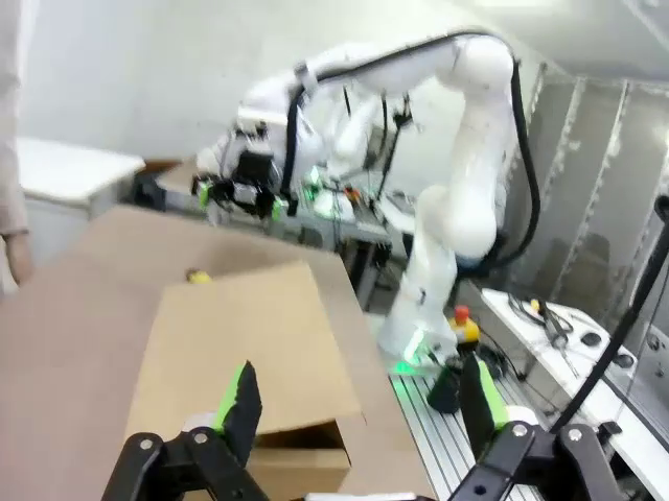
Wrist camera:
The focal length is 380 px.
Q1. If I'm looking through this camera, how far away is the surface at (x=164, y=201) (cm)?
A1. It's 268.9 centimeters away.

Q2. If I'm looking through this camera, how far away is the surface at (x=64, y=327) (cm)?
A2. It's 41.2 centimeters away.

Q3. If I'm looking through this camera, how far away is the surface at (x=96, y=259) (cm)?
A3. It's 58.7 centimeters away.

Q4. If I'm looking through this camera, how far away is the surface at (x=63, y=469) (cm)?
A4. It's 24.5 centimeters away.

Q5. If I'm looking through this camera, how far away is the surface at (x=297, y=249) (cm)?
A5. It's 91.6 centimeters away.

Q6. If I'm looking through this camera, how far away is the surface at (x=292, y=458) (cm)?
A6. It's 27.0 centimeters away.

